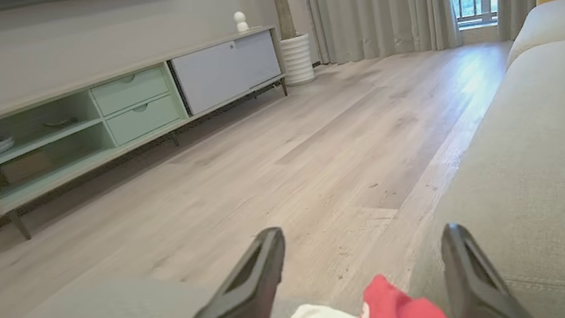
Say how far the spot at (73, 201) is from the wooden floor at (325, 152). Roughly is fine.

1.27 metres

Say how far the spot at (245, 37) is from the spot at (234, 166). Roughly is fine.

1.12 metres

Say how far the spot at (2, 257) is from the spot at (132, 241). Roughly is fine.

0.61 metres

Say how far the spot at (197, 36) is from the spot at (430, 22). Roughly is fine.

1.84 metres

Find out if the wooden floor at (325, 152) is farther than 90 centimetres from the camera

yes

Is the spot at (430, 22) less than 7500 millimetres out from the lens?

yes

